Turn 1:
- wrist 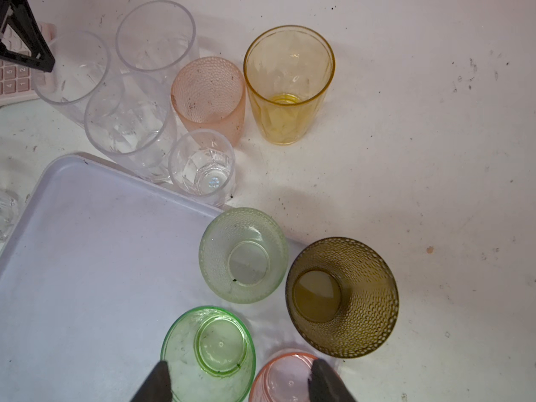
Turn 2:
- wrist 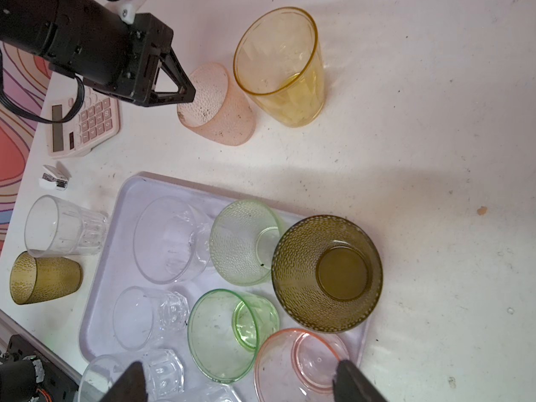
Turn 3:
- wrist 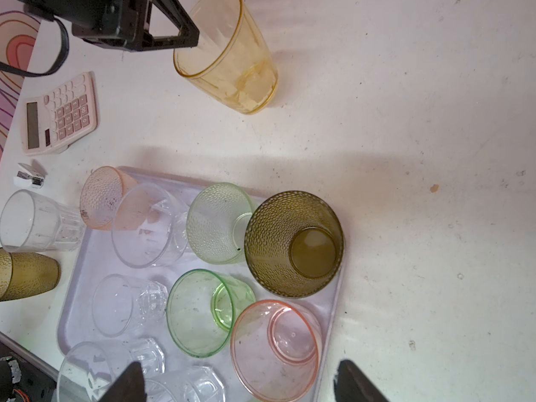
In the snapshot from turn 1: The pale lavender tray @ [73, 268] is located 29.5 cm from the end effector's fingertips.
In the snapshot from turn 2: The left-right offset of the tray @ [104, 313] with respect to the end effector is 19.6 cm to the left.
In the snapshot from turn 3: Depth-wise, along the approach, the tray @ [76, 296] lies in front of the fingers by 28.4 cm.
